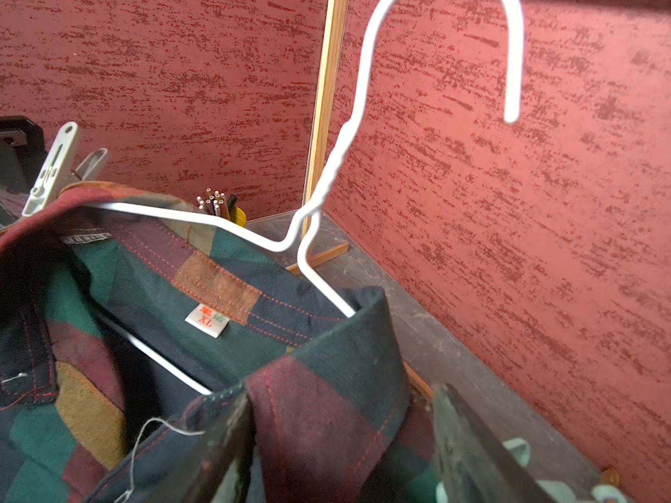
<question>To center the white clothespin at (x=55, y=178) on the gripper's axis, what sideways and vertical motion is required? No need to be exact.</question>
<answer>Left by 150 millimeters, up by 47 millimeters</answer>
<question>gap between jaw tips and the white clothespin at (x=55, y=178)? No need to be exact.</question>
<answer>Approximately 178 millimeters</answer>
